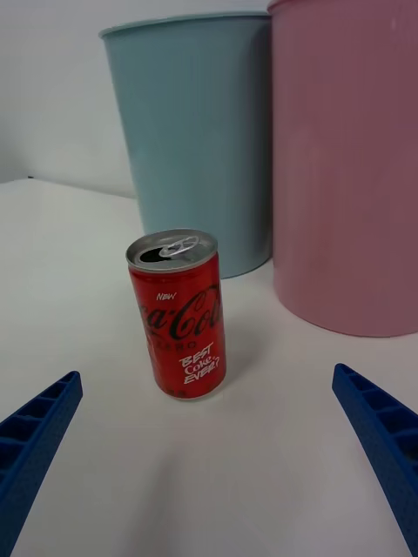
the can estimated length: 10.8 cm
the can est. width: 4.7 cm
